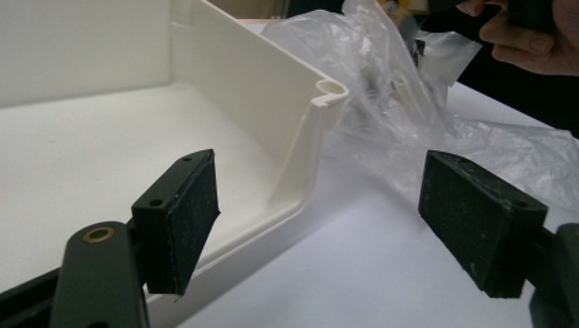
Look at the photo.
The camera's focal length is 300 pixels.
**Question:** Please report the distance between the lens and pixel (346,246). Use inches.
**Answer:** 7.4 inches

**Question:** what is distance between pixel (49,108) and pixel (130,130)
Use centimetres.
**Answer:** 6.2 centimetres

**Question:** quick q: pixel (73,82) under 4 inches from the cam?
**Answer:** No

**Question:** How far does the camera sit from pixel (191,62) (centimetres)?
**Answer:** 27.6 centimetres

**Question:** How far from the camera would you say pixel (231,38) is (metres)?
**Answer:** 0.230 metres

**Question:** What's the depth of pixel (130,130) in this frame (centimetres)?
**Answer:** 22.3 centimetres

